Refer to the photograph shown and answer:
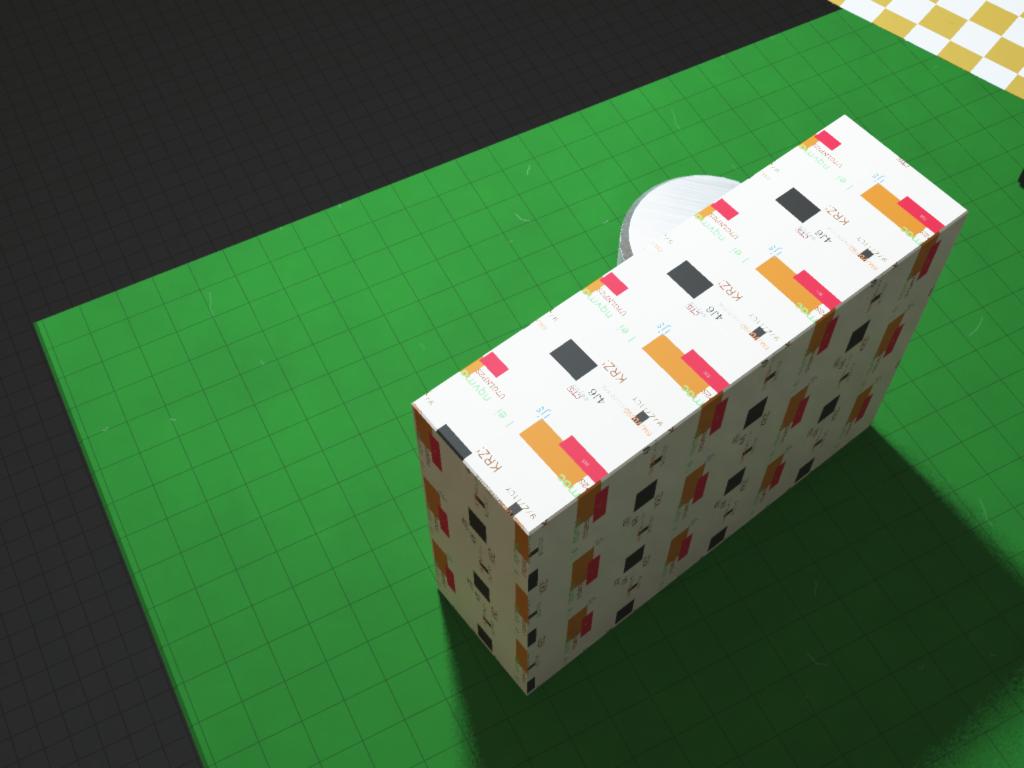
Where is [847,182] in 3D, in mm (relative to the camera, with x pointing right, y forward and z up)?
(126, 483, 76)

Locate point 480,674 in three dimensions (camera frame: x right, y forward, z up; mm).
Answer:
(-13, 546, -124)

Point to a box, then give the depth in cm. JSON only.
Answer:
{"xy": [676, 396], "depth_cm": 43.4}

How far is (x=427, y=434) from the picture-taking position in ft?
1.439

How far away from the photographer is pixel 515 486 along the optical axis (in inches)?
16.38

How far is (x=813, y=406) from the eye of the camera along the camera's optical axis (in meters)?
0.521

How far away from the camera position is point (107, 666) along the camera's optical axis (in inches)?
57.28

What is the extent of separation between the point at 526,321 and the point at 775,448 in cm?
16.4

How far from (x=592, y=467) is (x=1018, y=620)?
0.249 meters

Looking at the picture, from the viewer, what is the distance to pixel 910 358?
630mm

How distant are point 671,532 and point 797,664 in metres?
0.091

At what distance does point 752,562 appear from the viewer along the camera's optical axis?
573mm

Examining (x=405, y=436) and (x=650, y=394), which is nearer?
(x=650, y=394)

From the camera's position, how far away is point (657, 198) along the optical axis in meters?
0.639

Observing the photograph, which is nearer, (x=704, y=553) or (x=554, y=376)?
(x=554, y=376)

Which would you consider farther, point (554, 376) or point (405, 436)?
point (405, 436)

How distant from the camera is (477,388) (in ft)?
1.430

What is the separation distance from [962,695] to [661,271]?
0.232 meters
